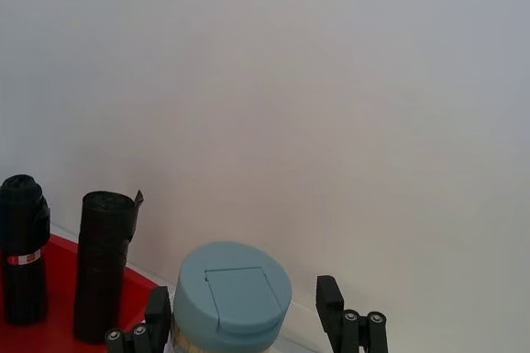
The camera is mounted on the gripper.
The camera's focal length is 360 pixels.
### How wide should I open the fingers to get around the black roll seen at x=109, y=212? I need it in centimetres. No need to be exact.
Around 4 cm across.

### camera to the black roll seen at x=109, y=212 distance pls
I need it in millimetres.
312 mm or so.

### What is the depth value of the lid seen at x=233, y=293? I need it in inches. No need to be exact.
Roughly 5 in.

